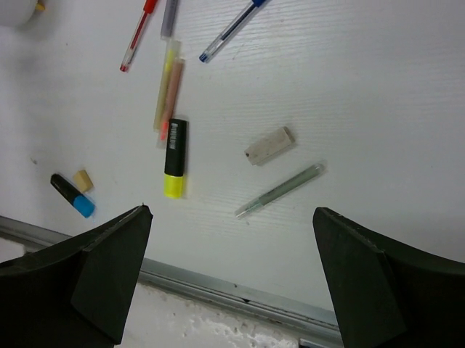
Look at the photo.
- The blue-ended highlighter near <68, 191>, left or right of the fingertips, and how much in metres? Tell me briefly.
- Best guess: 0.279 m to the left.
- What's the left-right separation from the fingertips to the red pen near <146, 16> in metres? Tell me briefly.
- For the red pen near <146, 16>: 0.106 m to the left.
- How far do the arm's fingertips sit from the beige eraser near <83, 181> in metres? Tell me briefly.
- Something like 0.399 m.
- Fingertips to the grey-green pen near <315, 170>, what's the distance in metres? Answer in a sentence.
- It's 0.176 m.
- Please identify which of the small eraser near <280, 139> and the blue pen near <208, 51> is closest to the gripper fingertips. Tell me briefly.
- Looks like the small eraser.
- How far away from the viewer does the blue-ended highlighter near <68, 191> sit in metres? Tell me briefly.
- 0.488 m from the camera.
